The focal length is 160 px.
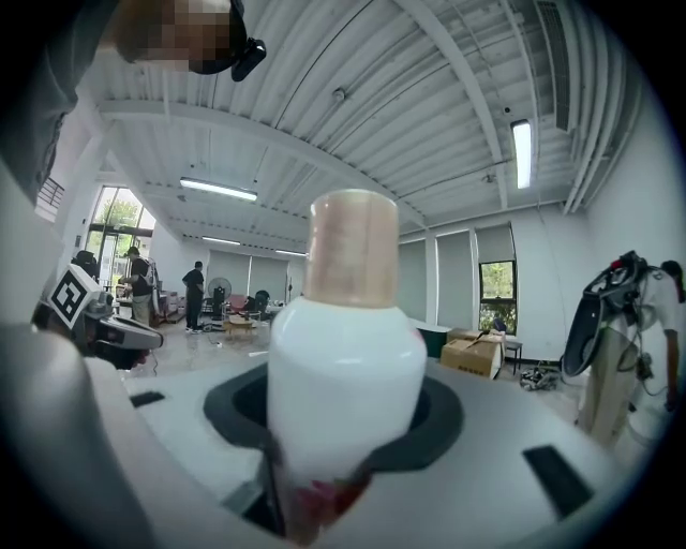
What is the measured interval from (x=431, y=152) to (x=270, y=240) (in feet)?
14.712

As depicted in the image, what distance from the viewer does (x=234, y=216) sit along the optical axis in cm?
328.8

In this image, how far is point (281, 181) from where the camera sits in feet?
7.350

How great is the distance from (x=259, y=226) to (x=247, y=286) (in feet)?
7.942

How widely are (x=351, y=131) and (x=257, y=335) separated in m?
4.215

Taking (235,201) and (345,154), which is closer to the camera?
(345,154)

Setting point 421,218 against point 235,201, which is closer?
point 235,201

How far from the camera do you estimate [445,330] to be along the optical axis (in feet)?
8.265

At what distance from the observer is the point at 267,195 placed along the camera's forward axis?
8.541 feet

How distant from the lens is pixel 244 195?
2.032 m

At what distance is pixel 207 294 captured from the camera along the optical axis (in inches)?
176.36

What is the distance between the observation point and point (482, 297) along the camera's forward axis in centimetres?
254.1

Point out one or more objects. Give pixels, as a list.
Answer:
- bottle (345, 355)

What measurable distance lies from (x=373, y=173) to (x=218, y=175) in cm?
232.8

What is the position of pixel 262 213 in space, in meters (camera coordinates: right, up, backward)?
(-1.585, 1.225, -3.069)

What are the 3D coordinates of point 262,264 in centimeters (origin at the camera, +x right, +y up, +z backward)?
(-270.9, 30.7, -542.3)

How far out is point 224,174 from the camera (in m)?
1.909

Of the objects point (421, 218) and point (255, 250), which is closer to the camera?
point (421, 218)
